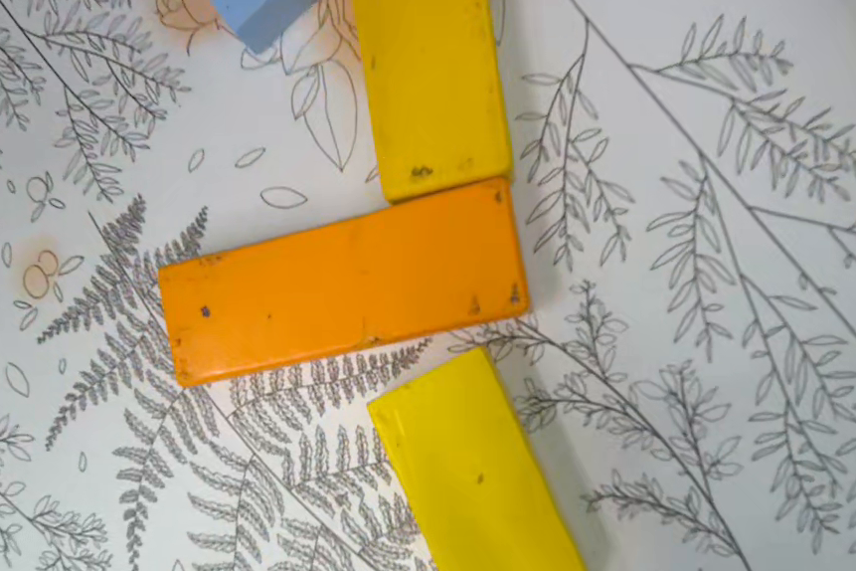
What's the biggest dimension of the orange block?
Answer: approx. 3.4 inches
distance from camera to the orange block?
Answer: approx. 5.9 inches
